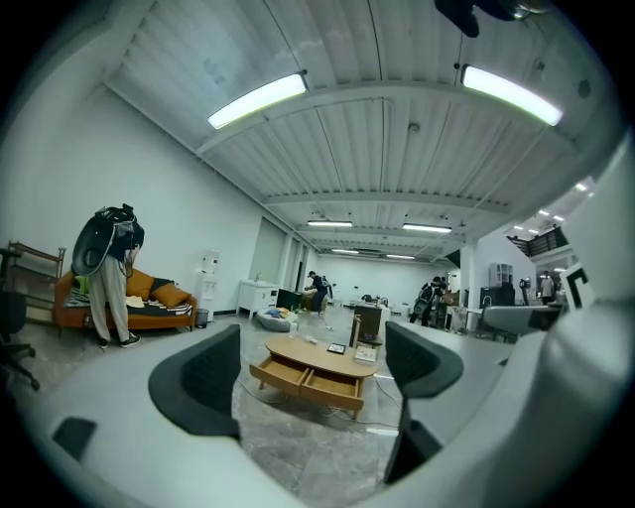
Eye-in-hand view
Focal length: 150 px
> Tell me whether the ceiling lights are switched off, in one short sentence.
No, the ceiling lights are on.
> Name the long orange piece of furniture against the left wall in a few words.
A sofa with cushions
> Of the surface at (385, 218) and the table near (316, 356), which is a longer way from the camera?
surface at (385, 218)
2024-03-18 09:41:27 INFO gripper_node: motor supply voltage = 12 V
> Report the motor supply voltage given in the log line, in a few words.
12 V
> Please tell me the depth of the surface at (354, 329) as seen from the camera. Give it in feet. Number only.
7.9
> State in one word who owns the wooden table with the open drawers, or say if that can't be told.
Unknown
